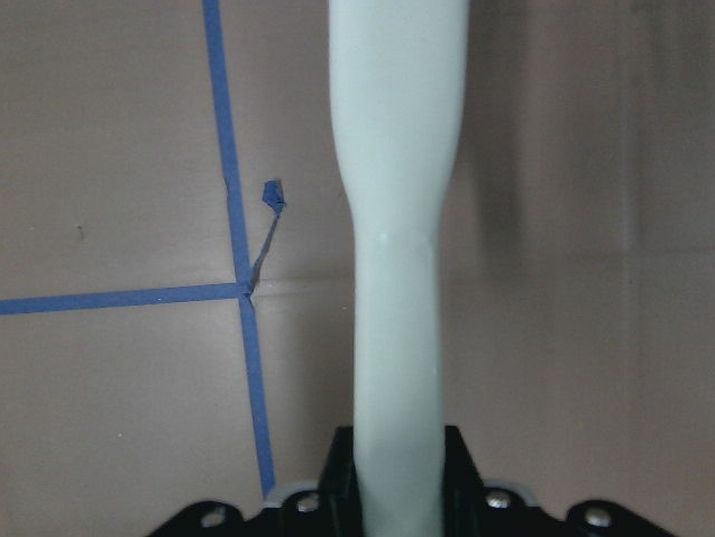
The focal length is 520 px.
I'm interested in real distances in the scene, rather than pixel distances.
How far is the spot at pixel (x=513, y=148) to the spot at pixel (x=390, y=90)? Tell me briefly. -> About 188 mm apart.
Need the farther of the spot at pixel (x=666, y=181) and the spot at pixel (x=420, y=326) from the camera. Answer in a sentence. -> That's the spot at pixel (x=666, y=181).
closer to camera: the spot at pixel (x=282, y=217) or the spot at pixel (x=390, y=90)? Tell me briefly. -> The spot at pixel (x=390, y=90), it seems.
How far is the spot at pixel (x=666, y=181) from the spot at pixel (x=341, y=147)? Tell me briefly. -> Estimated: 246 mm.
